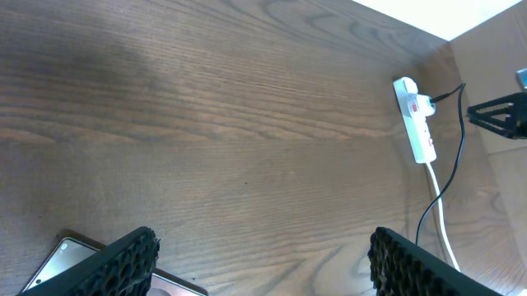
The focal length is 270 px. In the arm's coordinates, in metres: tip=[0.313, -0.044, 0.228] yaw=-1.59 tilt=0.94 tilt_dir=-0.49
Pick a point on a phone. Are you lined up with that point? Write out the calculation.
Phone: pixel (72, 251)
Where the gripper would land if it went straight down: (147, 243)
Error right in the image ≈ -0.066 m
Error up in the image ≈ -0.008 m
Image right, in the arm's axes = (cos(yaw), sin(yaw)) = (cos(-1.59), sin(-1.59)) = (-0.019, -1.000)
Image up, in the arm's axes = (-sin(yaw), cos(yaw)) = (1.000, -0.019)
Move = error right × image right + error up × image up = -0.066 × (-0.019, -1.000) + (-0.008) × (1.000, -0.019) = (-0.007, 0.066) m
Goal = tip + move = (0.313, -0.044) + (-0.007, 0.066) = (0.306, 0.022) m
Distance to move = √((-0.007)² + 0.066²) = 0.066 m
Lined up (within 0.02 m)? 0.066 ≥ 0.02, so no
